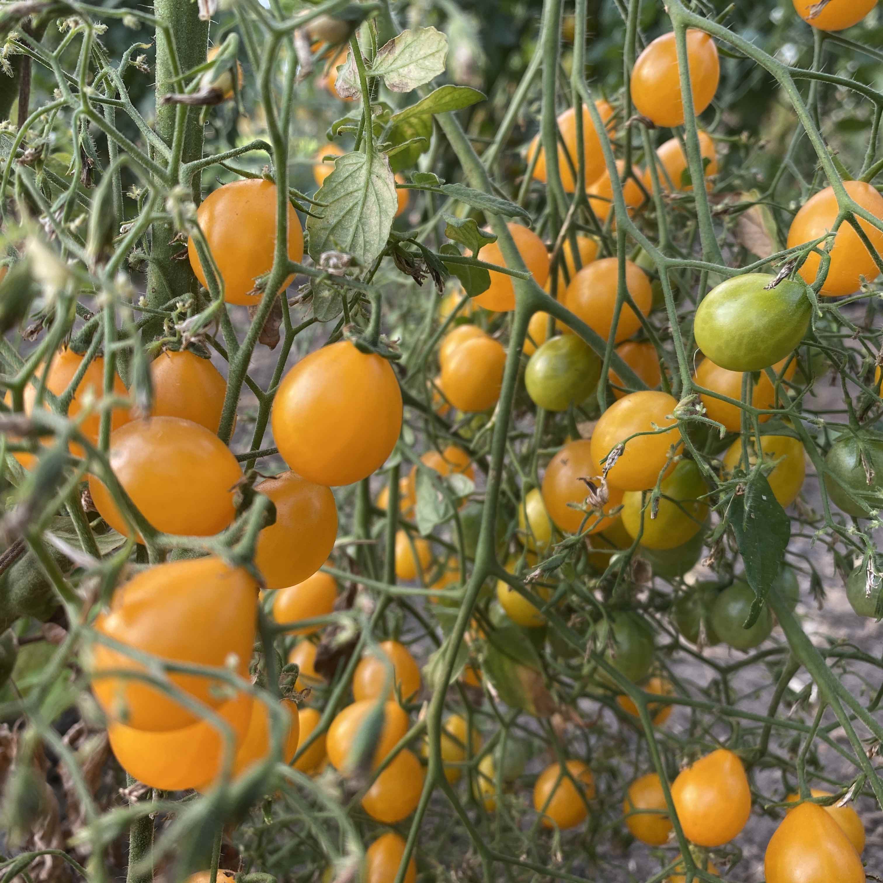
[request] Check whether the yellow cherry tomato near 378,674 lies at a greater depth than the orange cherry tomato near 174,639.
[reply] Yes
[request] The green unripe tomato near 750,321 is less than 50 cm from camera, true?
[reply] Yes
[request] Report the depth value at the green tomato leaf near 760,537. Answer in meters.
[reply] 0.309 m
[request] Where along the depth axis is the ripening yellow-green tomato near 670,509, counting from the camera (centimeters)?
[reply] 35.8 cm
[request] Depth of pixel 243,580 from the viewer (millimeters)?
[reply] 223 mm
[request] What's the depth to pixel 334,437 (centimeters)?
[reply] 25.7 cm
